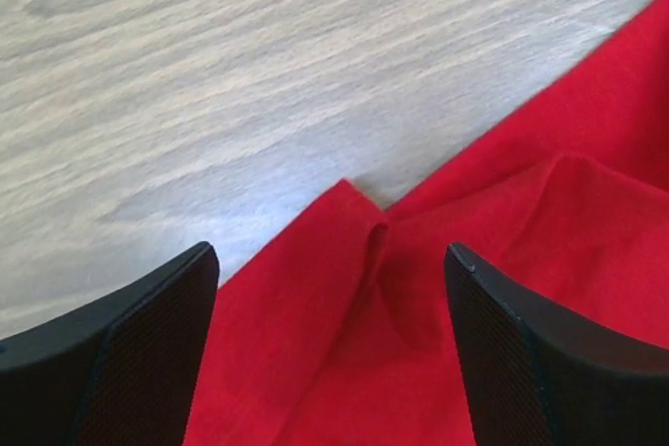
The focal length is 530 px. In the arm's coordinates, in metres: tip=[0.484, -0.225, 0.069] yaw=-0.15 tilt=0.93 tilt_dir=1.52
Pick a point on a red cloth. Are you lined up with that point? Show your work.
Red cloth: at (621, 194)
Spot straight below the gripper: (348, 238)
Offset right in the image ≈ 0.094 m
Offset up in the image ≈ 0.015 m
Image right, in the arm's axes = (cos(yaw), sin(yaw)) = (cos(-0.15), sin(-0.15)) = (0.989, -0.149)
Image up, in the arm's axes = (-sin(yaw), cos(yaw)) = (0.149, 0.989)
Move = offset right × image right + offset up × image up = 0.094 × (0.989, -0.149) + 0.015 × (0.149, 0.989) = (0.095, 0.001) m
Target = tip + move = (0.484, -0.225) + (0.095, 0.001) = (0.579, -0.224) m
Distance to move = √(0.095² + 0.001²) = 0.095 m
Lined up (within 0.02 m)? 0.095 ≥ 0.02, so no
